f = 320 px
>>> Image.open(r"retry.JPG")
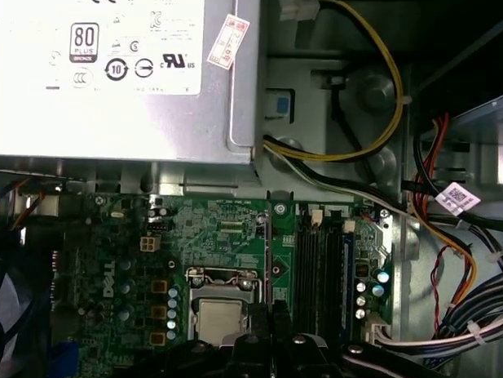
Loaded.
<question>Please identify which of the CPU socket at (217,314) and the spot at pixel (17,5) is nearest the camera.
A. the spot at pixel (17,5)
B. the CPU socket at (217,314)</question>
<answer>A</answer>
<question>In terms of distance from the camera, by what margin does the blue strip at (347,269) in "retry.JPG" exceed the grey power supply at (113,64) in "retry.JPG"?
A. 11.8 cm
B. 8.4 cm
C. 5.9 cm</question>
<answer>A</answer>
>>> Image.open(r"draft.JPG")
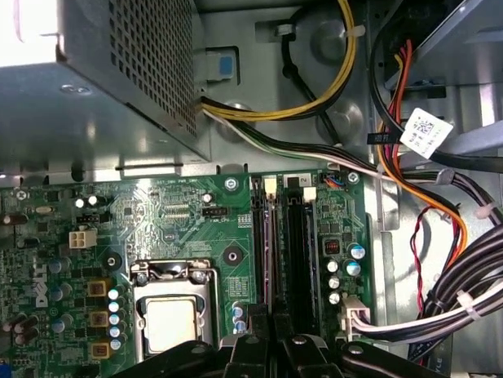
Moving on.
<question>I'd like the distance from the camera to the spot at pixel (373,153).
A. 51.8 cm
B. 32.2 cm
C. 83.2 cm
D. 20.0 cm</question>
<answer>D</answer>
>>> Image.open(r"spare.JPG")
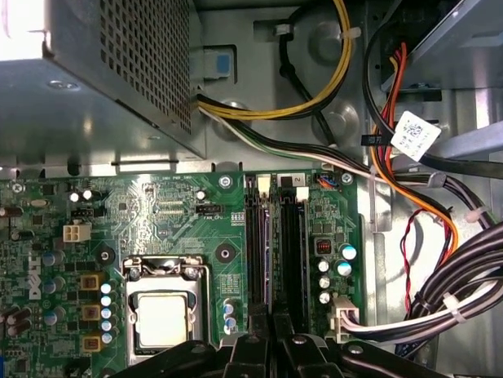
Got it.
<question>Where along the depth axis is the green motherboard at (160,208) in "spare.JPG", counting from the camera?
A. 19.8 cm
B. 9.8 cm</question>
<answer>A</answer>
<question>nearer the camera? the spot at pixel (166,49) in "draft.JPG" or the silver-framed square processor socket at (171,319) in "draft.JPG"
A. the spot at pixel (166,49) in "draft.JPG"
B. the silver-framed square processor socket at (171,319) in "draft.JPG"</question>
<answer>A</answer>
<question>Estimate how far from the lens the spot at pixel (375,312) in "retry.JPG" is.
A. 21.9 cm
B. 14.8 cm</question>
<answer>A</answer>
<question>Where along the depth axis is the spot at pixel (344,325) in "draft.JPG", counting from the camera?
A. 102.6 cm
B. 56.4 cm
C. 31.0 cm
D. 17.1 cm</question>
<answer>D</answer>
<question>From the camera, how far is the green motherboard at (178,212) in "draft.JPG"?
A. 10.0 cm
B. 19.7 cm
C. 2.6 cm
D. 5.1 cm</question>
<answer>B</answer>
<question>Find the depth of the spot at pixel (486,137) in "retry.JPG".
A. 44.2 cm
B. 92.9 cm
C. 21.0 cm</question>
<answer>C</answer>
